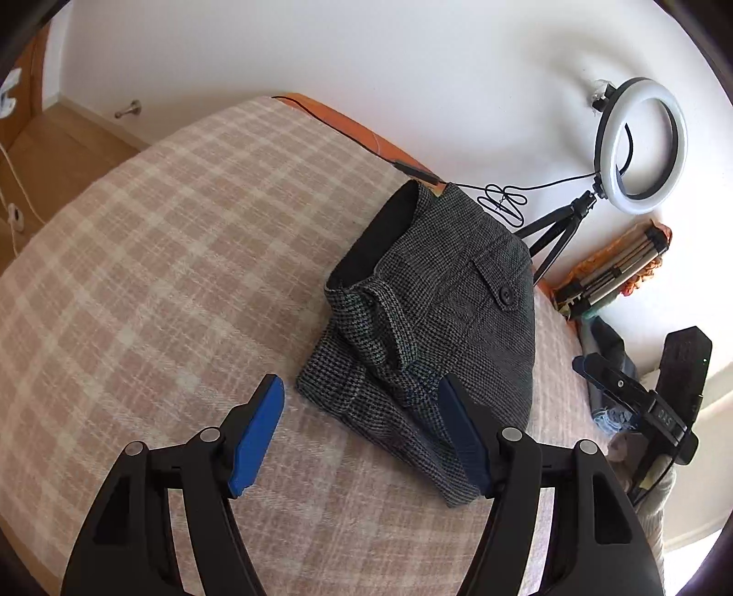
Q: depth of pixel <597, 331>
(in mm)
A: 494 millimetres, roughly.
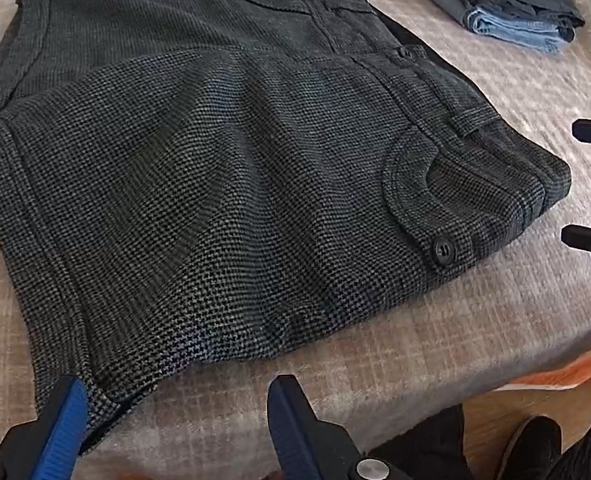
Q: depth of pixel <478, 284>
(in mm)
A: 269 millimetres, roughly.
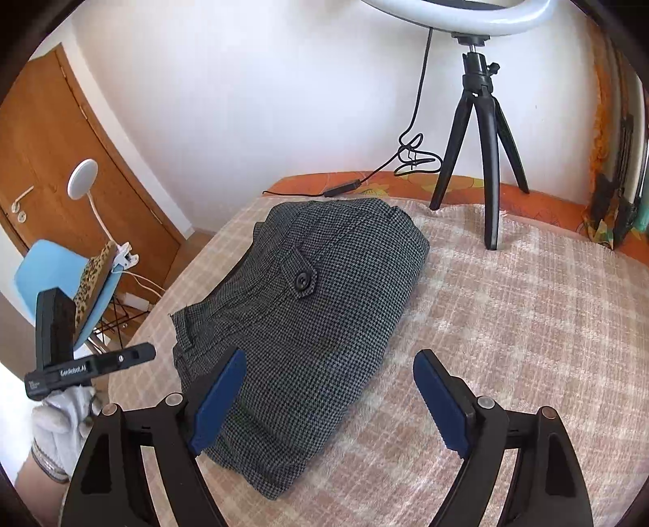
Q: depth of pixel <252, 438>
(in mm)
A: 157 millimetres, roughly.
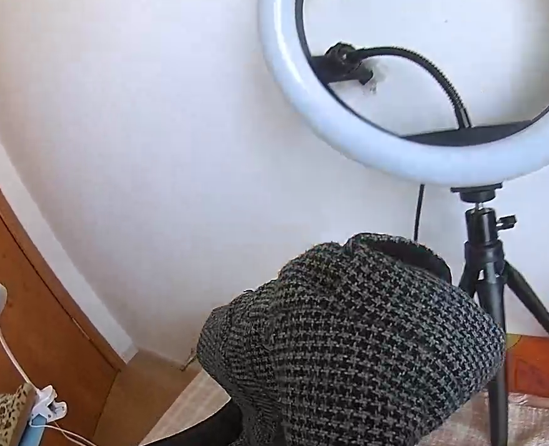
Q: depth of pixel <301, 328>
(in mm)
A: 93 millimetres, roughly.
